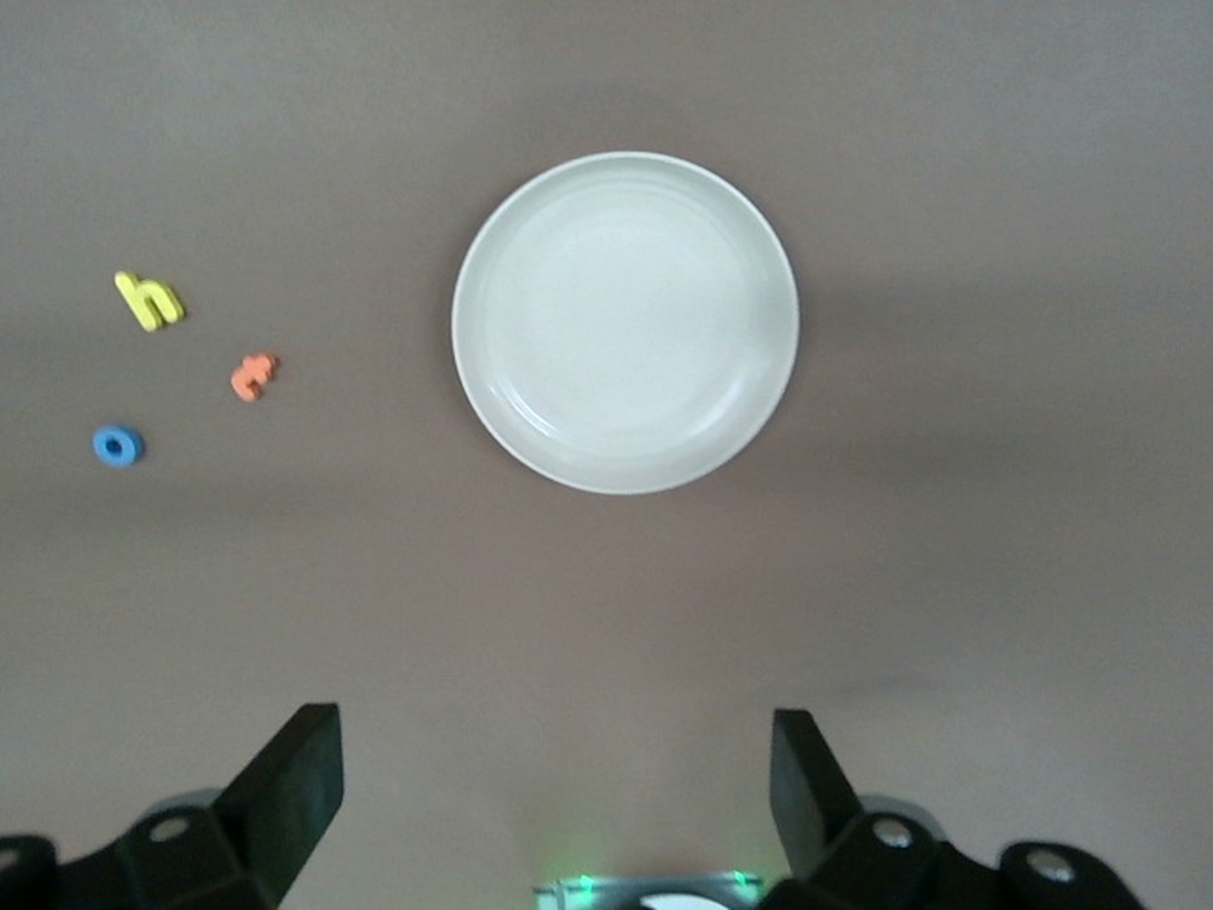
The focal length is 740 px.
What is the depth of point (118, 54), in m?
0.38
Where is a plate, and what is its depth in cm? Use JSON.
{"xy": [626, 321], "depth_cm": 43.7}
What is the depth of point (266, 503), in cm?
48.0
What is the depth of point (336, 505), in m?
0.48
